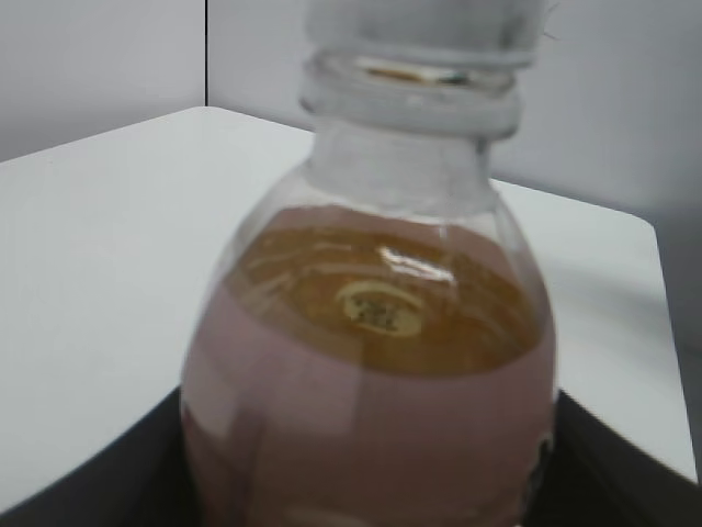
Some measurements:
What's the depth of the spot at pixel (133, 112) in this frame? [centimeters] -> Roughly 66.9 cm.
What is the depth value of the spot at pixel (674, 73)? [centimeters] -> Close to 51.5 cm.
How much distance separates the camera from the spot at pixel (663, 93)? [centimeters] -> 52.6 cm from the camera.
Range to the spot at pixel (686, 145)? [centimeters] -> Its depth is about 53.5 cm.
